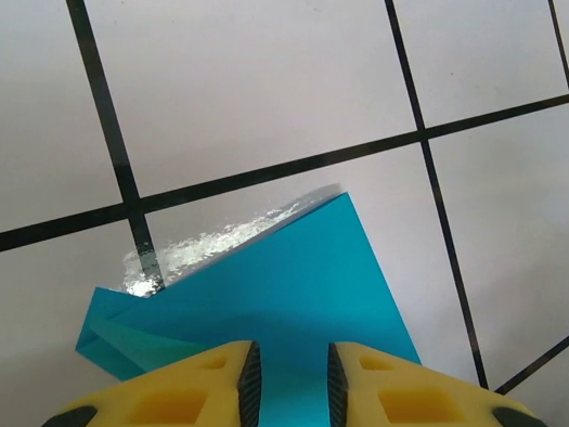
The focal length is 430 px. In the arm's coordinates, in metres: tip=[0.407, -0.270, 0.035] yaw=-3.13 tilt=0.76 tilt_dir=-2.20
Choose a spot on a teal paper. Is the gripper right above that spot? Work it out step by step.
Teal paper: pixel (306, 288)
Spot straight below the gripper: (251, 343)
Error right in the picture ≈ 0.017 m
Error up in the picture ≈ 0.014 m
Picture right, in the arm's axes = (cos(yaw), sin(yaw)) = (cos(-3.13), sin(-3.13)) = (-1.000, -0.012)
Picture up, in the arm's axes = (-sin(yaw), cos(yaw)) = (0.012, -1.000)
Move = error right * picture right + error up * picture up = 0.017 * (-1.000, -0.012) + 0.014 * (0.012, -1.000) = (-0.017, -0.014) m
Target = tip + move = (0.407, -0.270) + (-0.017, -0.014) = (0.390, -0.284) m
Length of the move = sqrt((-0.017)^2 + (-0.014)^2) = 0.022 m
Lined up (within 0.02 m)? 0.022 >= 0.02, so no
